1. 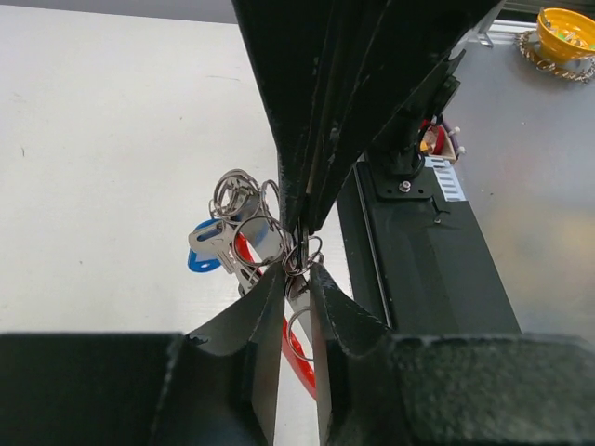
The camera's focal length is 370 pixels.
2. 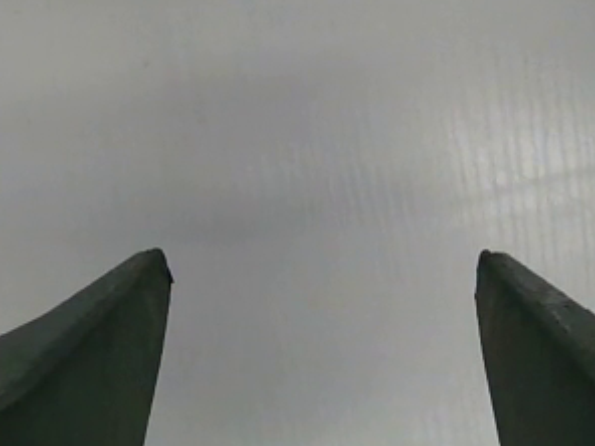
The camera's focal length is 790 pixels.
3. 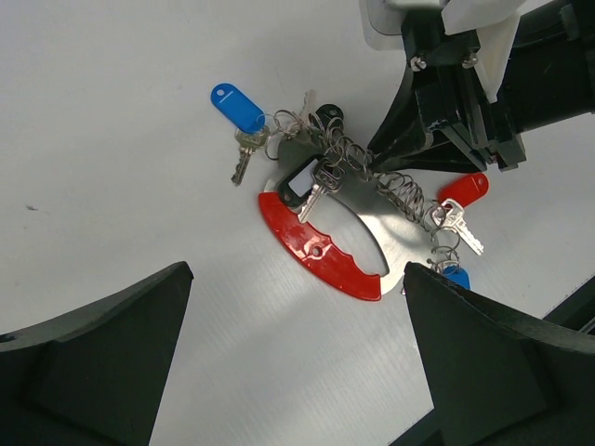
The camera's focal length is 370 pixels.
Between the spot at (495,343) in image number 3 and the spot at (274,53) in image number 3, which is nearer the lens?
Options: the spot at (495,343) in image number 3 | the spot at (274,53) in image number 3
the spot at (495,343) in image number 3
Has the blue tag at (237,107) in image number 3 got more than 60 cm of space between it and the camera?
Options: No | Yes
No
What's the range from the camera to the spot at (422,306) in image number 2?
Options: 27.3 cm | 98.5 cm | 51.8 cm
27.3 cm
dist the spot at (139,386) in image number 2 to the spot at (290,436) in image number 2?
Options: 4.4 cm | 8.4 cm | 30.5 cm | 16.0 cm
16.0 cm
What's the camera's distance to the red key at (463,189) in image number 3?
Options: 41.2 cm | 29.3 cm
29.3 cm
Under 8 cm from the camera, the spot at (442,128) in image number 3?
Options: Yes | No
No
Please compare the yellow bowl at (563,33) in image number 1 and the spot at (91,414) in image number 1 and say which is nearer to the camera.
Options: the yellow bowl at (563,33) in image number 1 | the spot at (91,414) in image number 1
the spot at (91,414) in image number 1
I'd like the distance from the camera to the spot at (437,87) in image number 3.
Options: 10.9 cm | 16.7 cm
16.7 cm
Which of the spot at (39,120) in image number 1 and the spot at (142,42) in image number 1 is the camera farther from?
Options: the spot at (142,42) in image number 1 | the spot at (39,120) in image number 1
the spot at (142,42) in image number 1
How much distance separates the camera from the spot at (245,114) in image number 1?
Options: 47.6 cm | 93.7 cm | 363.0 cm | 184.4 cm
47.6 cm
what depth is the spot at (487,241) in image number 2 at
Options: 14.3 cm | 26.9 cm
26.9 cm
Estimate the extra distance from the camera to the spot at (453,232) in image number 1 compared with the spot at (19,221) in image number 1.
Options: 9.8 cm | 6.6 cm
6.6 cm
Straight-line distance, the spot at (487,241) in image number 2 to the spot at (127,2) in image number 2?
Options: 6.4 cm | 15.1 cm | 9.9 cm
15.1 cm
